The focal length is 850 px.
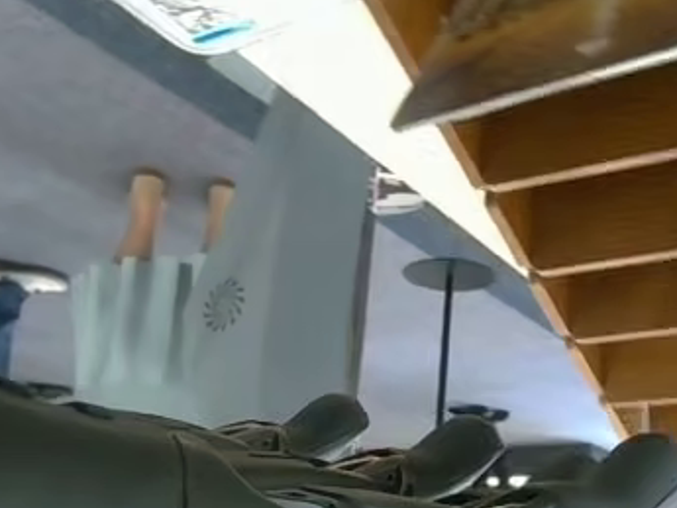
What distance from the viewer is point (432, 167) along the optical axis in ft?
1.295

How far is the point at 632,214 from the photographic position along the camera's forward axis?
0.641 feet

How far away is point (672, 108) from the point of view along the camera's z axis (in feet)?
0.548

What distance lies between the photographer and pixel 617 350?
236 millimetres
